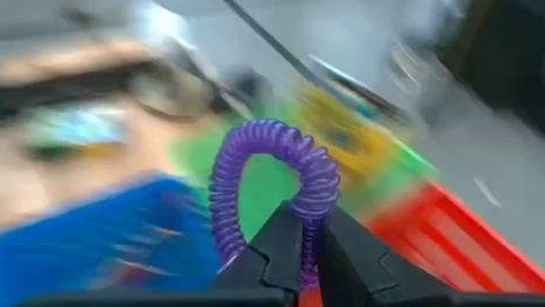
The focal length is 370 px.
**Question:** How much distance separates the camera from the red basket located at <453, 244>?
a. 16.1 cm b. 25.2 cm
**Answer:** b. 25.2 cm

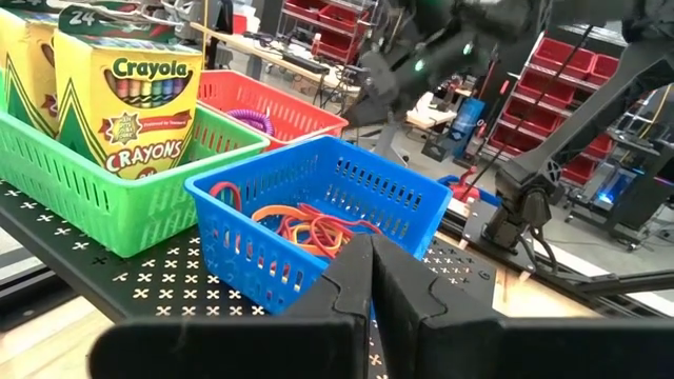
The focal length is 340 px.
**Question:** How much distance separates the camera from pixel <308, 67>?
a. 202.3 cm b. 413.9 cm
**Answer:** a. 202.3 cm

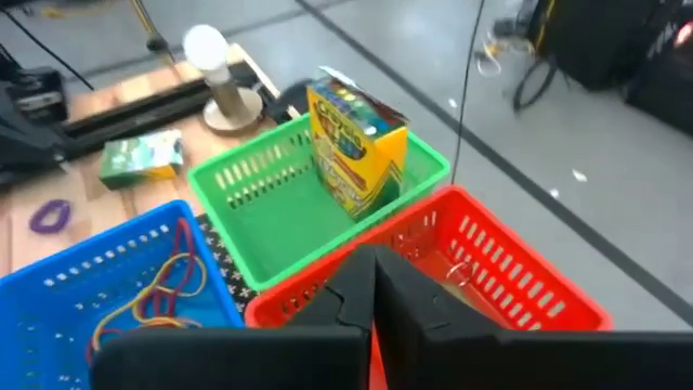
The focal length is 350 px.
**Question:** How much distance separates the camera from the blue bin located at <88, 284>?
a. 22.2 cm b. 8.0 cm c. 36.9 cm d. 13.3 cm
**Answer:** a. 22.2 cm

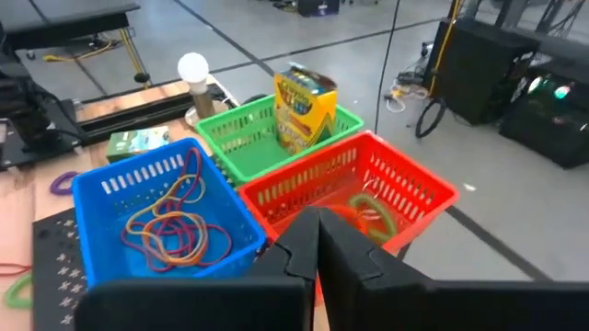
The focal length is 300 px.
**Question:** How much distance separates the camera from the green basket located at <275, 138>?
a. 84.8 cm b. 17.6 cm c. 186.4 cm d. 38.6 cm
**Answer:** d. 38.6 cm

